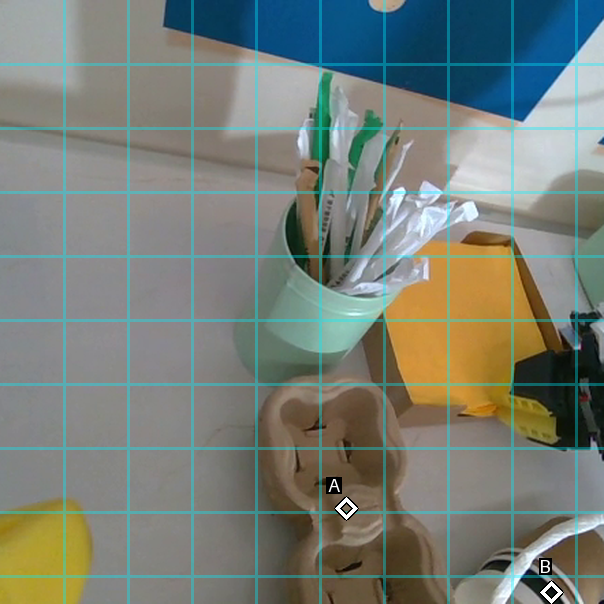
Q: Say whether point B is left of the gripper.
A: no
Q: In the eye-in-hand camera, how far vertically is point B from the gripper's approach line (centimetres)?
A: down 27.1
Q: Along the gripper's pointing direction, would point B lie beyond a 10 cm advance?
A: yes
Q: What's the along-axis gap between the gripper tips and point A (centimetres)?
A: 21.2
